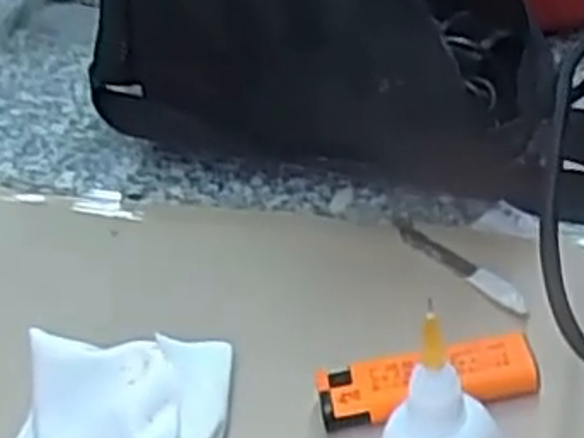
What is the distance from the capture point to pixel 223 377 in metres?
0.411

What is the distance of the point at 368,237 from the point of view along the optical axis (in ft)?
1.589

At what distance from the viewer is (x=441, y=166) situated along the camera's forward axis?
1.576 ft

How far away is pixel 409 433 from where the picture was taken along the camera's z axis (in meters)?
0.314

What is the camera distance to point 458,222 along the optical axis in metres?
0.488

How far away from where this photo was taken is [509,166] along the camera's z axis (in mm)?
463

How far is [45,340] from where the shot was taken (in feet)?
1.344

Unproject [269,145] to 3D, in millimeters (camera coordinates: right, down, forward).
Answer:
(-10, -36, 532)

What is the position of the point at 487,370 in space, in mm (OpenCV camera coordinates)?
(73, 56, 396)

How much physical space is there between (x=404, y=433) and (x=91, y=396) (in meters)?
0.126

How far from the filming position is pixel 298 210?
50.9 centimetres

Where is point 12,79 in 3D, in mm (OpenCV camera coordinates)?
(-159, -82, 653)

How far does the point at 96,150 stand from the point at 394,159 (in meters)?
0.169

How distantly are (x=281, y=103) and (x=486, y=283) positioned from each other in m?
0.137

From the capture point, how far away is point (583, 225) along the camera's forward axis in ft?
1.483

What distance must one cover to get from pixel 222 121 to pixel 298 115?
4.5 cm

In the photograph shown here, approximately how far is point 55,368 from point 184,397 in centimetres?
4.7

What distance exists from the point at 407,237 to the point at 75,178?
181mm
